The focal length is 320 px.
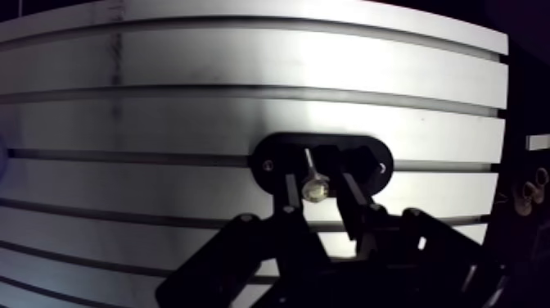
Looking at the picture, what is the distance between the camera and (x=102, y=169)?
8.89 inches

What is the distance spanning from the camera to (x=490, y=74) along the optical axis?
0.700 feet

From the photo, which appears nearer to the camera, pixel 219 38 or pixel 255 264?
pixel 255 264

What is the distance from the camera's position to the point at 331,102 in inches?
8.59

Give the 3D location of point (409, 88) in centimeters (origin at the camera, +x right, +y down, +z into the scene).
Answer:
(11.1, -5.2, 21.6)

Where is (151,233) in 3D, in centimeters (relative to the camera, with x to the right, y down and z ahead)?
(-9.0, 6.2, 23.7)

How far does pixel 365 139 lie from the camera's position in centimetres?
21.8

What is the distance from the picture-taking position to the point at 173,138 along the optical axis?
0.726ft

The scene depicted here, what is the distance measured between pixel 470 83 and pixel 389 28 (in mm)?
86

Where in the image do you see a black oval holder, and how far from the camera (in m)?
[365,156], 0.207 m

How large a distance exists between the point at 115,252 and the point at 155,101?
134 mm

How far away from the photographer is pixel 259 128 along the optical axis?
0.726ft

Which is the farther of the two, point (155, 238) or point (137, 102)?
point (155, 238)

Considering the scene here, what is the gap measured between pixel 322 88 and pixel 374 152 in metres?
0.060

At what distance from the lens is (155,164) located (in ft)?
0.742

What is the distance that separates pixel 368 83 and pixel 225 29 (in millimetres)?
109

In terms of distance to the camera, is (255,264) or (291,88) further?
(291,88)

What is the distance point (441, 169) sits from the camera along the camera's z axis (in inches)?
9.24
